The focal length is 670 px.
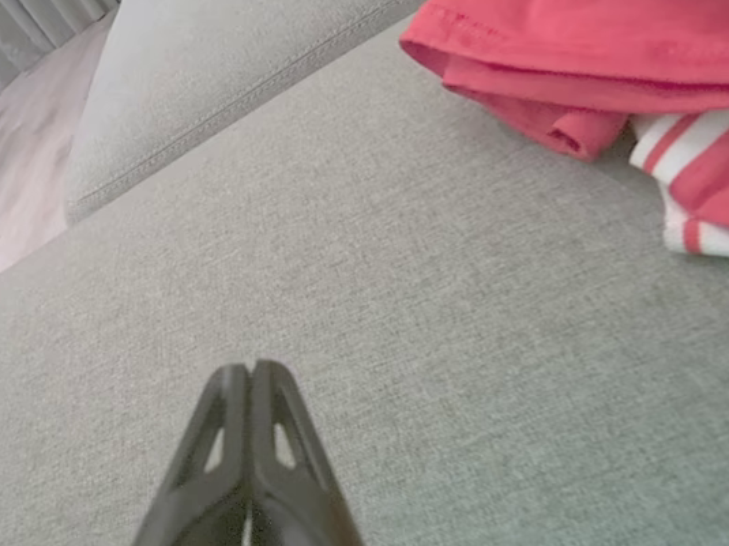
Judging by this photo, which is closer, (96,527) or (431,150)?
(96,527)

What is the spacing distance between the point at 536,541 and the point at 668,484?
3.0 cm

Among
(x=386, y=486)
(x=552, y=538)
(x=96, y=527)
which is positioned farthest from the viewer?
(x=96, y=527)

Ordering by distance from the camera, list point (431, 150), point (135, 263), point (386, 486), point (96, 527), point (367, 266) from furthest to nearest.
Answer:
point (135, 263)
point (431, 150)
point (367, 266)
point (96, 527)
point (386, 486)

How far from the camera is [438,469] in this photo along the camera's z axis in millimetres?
172

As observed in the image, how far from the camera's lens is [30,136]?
2390 millimetres

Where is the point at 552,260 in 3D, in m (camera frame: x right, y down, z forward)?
(0.052, -0.003, 0.204)

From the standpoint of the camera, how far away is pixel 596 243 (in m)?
0.20

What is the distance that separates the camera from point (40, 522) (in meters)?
0.21

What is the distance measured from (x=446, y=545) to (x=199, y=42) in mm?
582

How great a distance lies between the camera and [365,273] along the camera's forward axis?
233mm

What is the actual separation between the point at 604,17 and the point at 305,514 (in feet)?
0.61

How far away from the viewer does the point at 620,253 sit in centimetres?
19.6

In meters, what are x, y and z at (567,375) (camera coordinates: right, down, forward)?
(0.050, 0.026, 0.177)

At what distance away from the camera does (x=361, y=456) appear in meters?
0.18

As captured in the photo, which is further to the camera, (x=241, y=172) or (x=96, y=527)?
(x=241, y=172)

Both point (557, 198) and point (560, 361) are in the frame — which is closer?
point (560, 361)

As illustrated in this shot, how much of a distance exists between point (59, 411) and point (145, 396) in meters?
0.05

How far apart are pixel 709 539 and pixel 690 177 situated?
3.56 inches

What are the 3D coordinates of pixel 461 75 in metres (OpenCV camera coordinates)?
(0.031, -0.066, 0.240)

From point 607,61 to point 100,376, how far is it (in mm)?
204

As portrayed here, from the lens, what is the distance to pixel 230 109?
1.882ft

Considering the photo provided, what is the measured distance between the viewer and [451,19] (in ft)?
0.81
